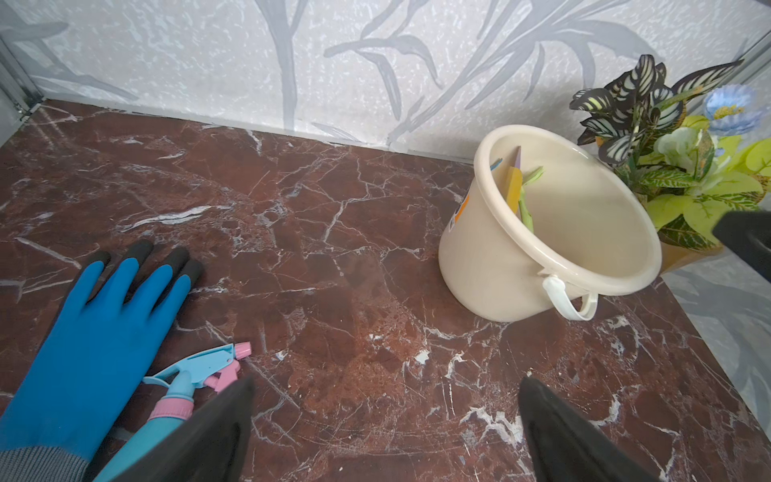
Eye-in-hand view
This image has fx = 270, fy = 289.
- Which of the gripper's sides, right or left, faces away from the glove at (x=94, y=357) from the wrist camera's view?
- Right
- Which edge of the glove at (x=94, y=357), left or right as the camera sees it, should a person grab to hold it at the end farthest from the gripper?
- Left
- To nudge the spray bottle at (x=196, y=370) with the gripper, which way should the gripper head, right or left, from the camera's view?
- Left
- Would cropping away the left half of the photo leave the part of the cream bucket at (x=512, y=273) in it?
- Yes
